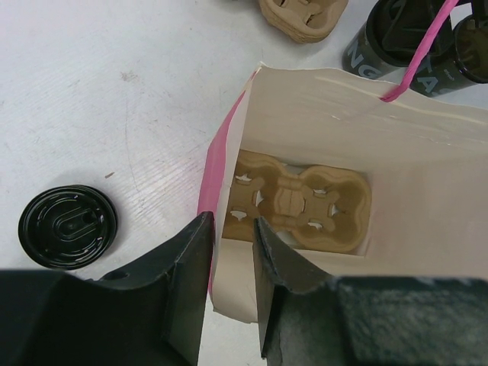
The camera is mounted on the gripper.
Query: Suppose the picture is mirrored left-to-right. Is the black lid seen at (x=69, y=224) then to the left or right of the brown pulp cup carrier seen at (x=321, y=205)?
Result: Right.
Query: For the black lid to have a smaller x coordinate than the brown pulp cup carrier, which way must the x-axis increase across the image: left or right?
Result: Right.
